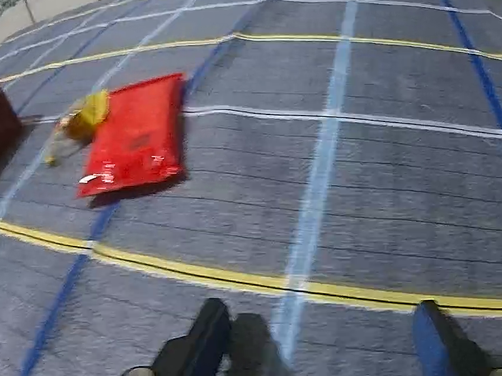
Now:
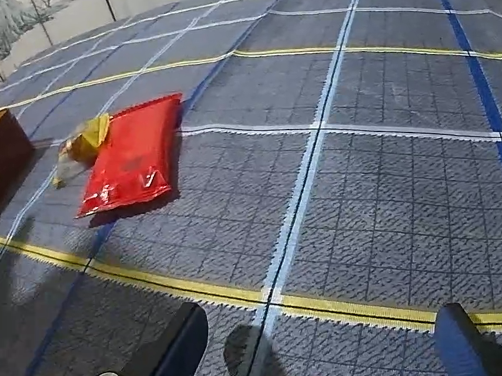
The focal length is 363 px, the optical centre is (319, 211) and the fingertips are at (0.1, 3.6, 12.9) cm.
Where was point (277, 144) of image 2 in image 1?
[289, 129]
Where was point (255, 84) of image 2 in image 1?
[261, 68]
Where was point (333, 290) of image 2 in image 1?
[358, 277]
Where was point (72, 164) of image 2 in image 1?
[67, 142]
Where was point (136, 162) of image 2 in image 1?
[140, 142]
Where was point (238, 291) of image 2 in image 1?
[259, 277]
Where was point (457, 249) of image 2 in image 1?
[474, 239]
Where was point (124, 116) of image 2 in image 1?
[125, 93]
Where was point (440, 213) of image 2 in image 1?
[456, 204]
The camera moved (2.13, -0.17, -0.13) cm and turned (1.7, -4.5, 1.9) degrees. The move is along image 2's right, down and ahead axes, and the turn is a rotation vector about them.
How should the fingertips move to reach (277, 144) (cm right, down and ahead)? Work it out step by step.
In image 1: (289, 129)
Lens distortion: small
Corrected for the turn = (289, 129) rotated by (-1.7, 4.5, -1.9) degrees = (315, 141)
Shift in x = 315 - 277 = 38 px
Pixels from centre = 315 - 319 = -4 px
Depth = (focal length * move right - pixels from centre * move ahead) / shift = (363 * 2.13 - (-4) * (-0.13)) / 38 = (773.19 - 0.52) / 38 = 772.67 / 38 = 20.3 cm
Right of the camera = (x - centre x) * depth / focal length = (277 - 319) * 20.3 / 363 = -2.3 cm
Down from the camera = (y - centre y) * depth / focal length = (144 - 211) * 20.3 / 363 = -3.7 cm
From the fingertips = (right, down, depth) - fingertips = (-2.3, -3.7, 20.3) - (0.1, 3.6, 12.9) = (-2.4, -7.3, 7.4) cm
Would the fingertips close on that exact spot? no
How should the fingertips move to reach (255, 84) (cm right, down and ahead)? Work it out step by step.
In image 1: (261, 68)
Lens distortion: small
Corrected for the turn = (261, 68) rotated by (-1.7, 4.5, -1.9) degrees = (286, 83)
Shift in x = 286 - 255 = 31 px
Pixels from centre = 286 - 319 = -33 px
Depth = (focal length * move right - pixels from centre * move ahead) / shift = (363 * 2.13 - (-33) * (-0.13)) / 31 = (773.19 - 4.29) / 31 = 768.9 / 31 = 24.8 cm
Right of the camera ~ -4.6 cm
Down from the camera ~ -9.2 cm
From the fingertips = (right, down, depth) - fingertips = (-4.6, -9.2, 24.8) - (0.1, 3.6, 12.9) = (-4.7, -12.8, 11.9) cm
Would the fingertips close on that exact spot? no
